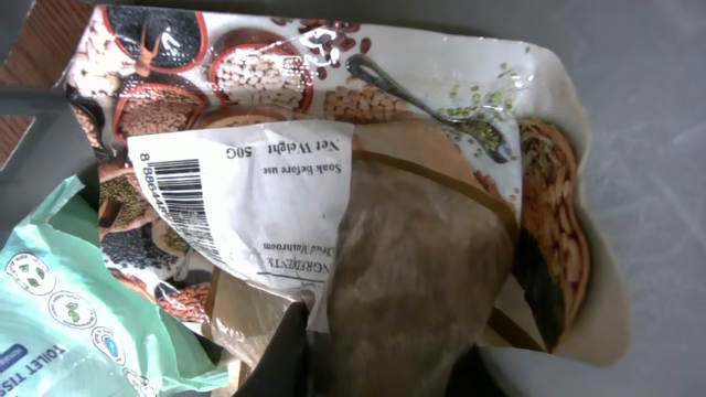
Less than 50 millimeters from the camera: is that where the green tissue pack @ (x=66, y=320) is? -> no
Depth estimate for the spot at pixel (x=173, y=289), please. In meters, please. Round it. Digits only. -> 0.09
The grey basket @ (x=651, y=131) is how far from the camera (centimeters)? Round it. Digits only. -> 8
